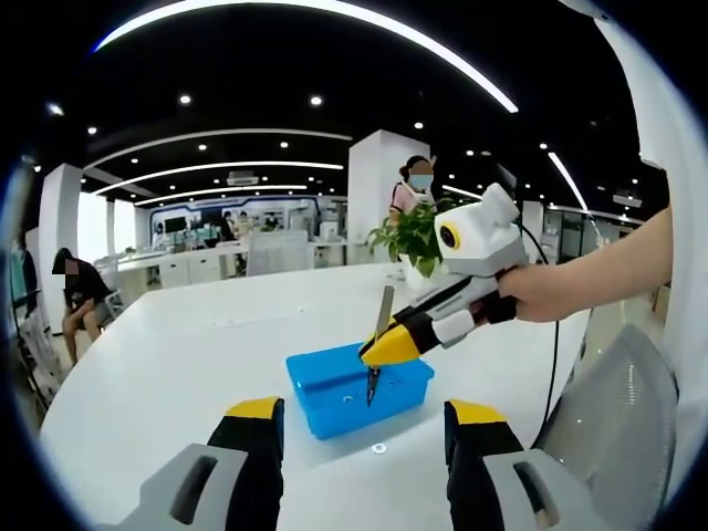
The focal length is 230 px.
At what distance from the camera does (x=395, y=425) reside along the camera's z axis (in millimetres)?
253

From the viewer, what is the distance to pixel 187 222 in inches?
161.38

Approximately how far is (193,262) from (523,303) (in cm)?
288.3

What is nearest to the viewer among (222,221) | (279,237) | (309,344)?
(309,344)

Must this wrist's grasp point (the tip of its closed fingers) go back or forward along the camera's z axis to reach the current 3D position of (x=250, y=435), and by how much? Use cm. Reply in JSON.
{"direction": "back", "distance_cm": 5.1}

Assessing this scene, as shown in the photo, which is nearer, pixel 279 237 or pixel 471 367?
pixel 471 367

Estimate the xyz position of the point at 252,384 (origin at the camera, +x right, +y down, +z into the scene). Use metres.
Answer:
(-0.179, 0.153, 0.315)

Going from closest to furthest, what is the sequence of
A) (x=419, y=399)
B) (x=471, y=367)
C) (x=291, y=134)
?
(x=419, y=399)
(x=471, y=367)
(x=291, y=134)

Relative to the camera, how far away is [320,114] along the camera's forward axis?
271.3cm

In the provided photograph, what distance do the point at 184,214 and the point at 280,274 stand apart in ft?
16.937

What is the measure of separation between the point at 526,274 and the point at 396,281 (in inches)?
31.14

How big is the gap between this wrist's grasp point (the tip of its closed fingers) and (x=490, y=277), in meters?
0.138

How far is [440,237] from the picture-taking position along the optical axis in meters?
0.217

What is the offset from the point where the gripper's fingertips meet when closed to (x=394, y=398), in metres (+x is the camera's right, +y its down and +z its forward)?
(0.031, 0.076, 0.142)

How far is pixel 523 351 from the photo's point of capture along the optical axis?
40.1 centimetres

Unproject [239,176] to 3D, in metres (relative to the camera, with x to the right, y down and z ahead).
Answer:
(-2.868, -2.510, 4.299)

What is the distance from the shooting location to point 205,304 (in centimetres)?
64.4

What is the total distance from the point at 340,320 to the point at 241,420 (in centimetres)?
50.9

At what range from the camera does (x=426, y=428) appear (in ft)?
0.799

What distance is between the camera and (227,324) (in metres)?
0.518

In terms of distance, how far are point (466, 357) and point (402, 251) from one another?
0.480 m

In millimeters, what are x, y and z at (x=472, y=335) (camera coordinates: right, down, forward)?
(244, 111, 487)

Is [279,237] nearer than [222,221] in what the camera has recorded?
Yes

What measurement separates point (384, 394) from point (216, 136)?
14.626 feet

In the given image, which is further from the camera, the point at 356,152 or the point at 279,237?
the point at 356,152

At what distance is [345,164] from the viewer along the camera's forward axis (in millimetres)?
4827

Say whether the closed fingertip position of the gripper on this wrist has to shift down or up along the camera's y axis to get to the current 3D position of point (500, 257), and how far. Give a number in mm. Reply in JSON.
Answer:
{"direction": "up", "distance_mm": 84}
